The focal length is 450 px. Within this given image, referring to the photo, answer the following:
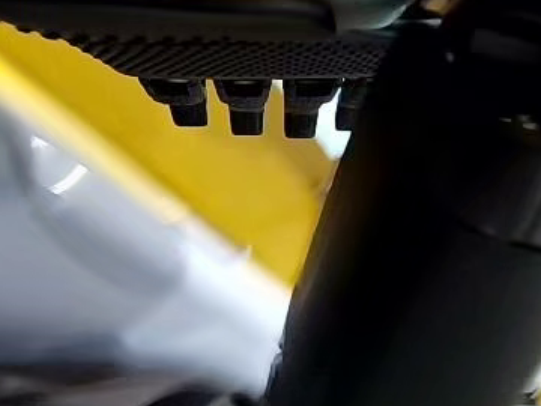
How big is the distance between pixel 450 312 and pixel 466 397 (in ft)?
0.05

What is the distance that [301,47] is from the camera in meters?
0.07

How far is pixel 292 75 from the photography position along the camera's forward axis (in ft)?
0.28

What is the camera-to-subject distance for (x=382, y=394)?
72 millimetres

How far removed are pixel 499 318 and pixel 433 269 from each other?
0.44 inches

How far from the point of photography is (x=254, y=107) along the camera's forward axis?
14.3cm

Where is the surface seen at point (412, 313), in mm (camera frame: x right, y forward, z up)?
(20, 65, -15)

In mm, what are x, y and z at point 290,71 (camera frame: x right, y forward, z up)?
(4, 84, 25)

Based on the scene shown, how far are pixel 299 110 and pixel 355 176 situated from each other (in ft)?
0.24

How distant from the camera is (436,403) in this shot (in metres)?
0.07

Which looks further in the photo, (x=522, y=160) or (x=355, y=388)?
(x=355, y=388)

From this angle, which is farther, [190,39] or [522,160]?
[190,39]

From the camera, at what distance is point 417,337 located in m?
0.07

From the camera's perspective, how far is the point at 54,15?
62mm

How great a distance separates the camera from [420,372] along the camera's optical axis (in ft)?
0.23

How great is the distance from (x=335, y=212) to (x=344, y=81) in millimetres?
55

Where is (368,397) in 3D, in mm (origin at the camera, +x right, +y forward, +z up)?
(15, 73, -30)

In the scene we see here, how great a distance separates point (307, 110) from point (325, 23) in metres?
0.08

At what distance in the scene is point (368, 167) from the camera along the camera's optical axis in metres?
0.06

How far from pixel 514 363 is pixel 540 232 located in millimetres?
22
